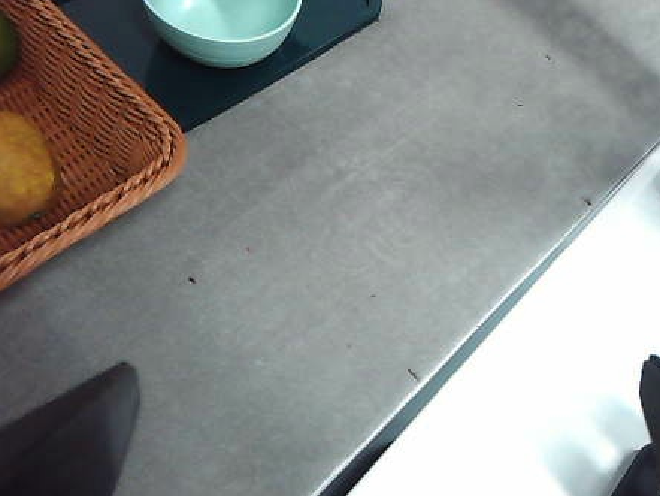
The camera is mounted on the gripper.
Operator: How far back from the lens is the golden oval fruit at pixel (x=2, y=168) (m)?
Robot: The camera is 0.412 m from the golden oval fruit at pixel (x=2, y=168).
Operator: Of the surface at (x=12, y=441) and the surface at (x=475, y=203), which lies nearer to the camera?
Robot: Pretty sure it's the surface at (x=12, y=441).
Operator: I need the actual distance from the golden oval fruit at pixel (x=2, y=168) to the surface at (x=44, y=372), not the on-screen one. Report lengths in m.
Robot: My estimate is 0.121 m.
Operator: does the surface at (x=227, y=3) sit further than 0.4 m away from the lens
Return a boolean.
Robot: true
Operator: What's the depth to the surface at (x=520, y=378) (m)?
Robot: About 0.457 m from the camera.
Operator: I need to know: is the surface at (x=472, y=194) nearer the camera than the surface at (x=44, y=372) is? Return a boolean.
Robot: false
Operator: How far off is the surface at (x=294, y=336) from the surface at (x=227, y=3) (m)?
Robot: About 0.294 m, straight-line.
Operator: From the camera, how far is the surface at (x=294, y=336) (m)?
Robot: 0.449 m or so.
